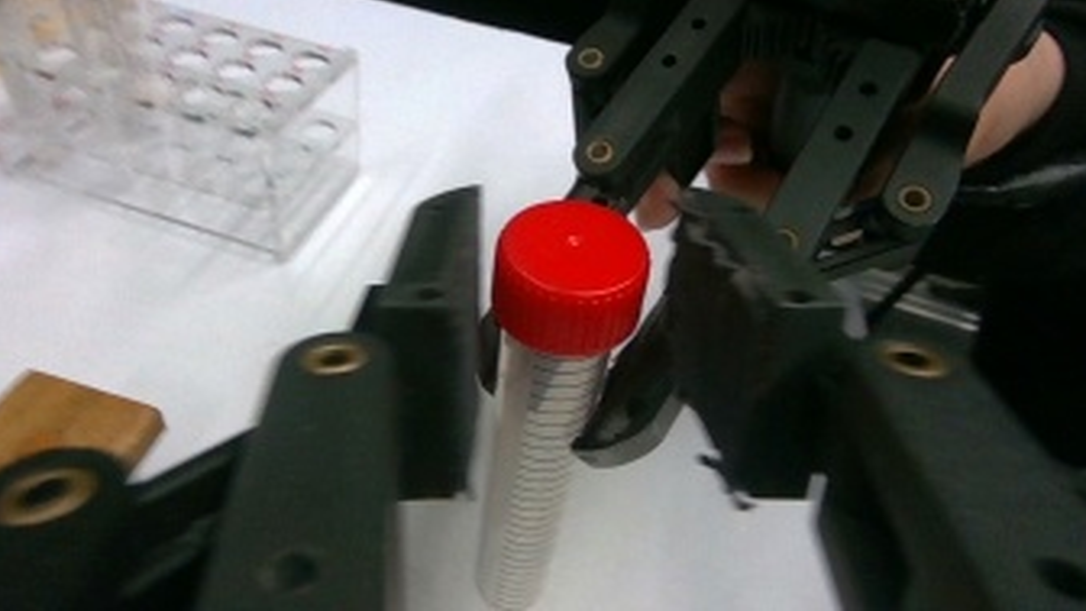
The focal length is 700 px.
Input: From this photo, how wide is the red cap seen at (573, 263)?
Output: roughly 2 cm
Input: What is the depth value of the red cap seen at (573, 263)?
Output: roughly 9 cm
